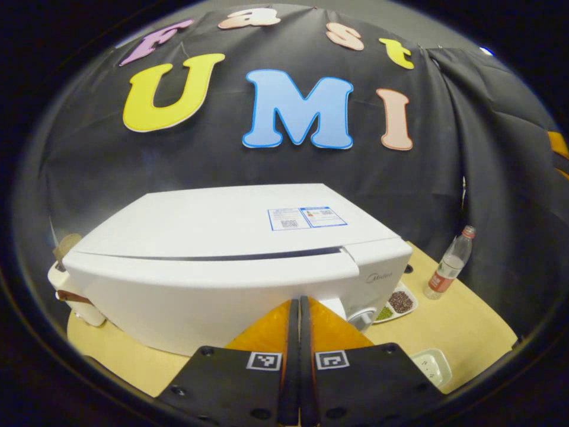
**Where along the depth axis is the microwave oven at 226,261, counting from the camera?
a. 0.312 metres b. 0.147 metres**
b. 0.147 metres

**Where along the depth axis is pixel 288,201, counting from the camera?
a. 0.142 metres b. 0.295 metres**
b. 0.295 metres

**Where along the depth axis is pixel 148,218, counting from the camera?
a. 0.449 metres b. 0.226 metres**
b. 0.226 metres

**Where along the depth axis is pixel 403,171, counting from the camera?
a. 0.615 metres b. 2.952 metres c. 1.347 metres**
a. 0.615 metres

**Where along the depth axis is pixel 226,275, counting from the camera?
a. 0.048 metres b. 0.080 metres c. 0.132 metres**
c. 0.132 metres

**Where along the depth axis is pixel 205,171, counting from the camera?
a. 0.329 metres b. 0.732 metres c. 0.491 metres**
c. 0.491 metres

